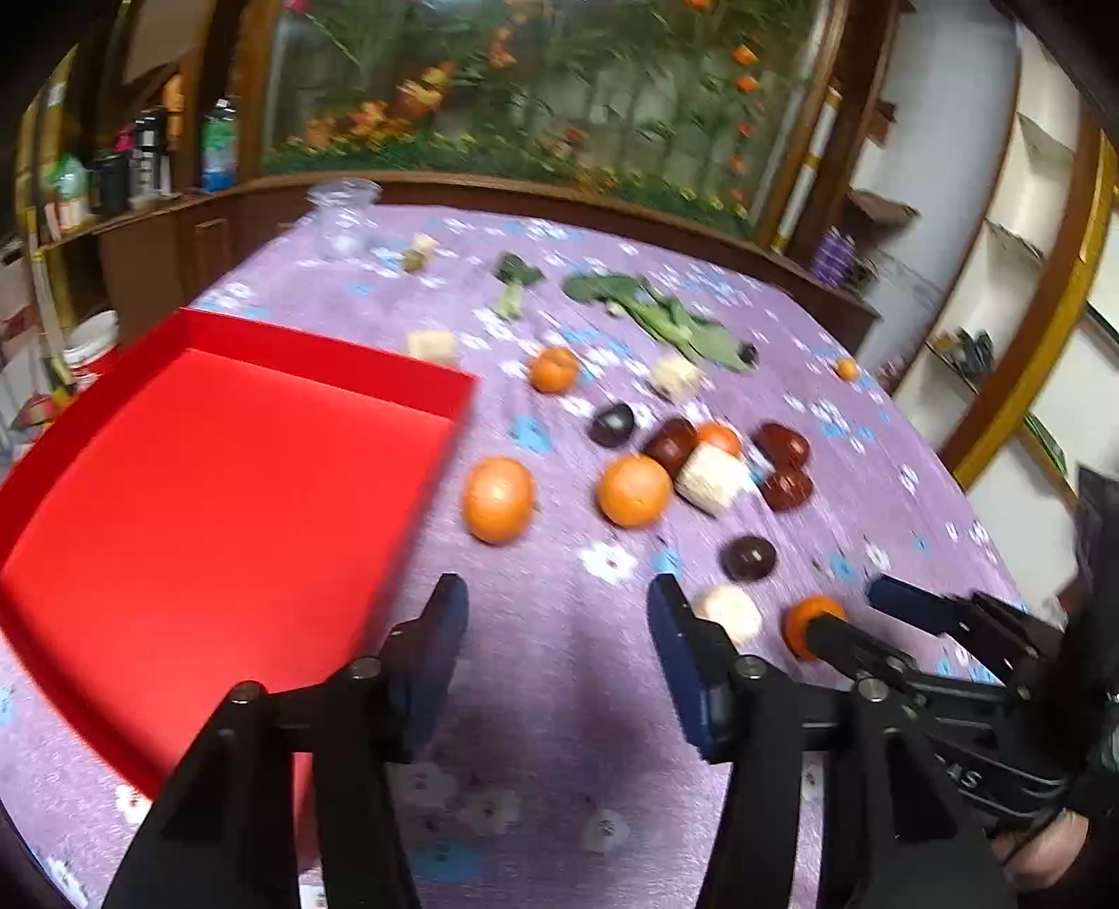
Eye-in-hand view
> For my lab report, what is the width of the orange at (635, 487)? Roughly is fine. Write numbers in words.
Three centimetres.
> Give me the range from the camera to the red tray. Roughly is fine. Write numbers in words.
Fifteen centimetres.
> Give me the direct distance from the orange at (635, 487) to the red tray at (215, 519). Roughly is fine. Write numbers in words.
Twenty centimetres.
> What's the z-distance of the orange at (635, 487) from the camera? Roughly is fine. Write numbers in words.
Twenty centimetres.
